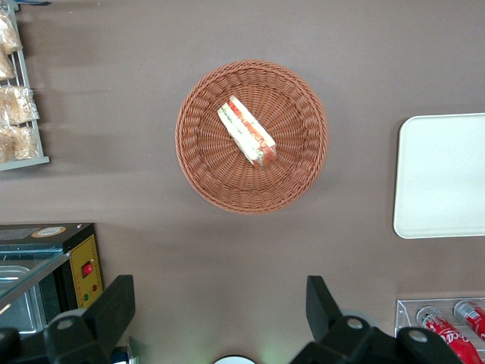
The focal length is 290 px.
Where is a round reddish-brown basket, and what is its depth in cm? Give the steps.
Location: (276, 96)
Edges: (251, 60), (251, 213)
Size in pixels = 213 - 60 = 153 px
Actual size ~ 28.9 cm
Distance = focal length * actual size / size in pixels = 290 * 28.9 / 153 = 54.8 cm
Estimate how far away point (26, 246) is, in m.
0.547
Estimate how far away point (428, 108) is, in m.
0.594
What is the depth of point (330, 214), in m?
0.647
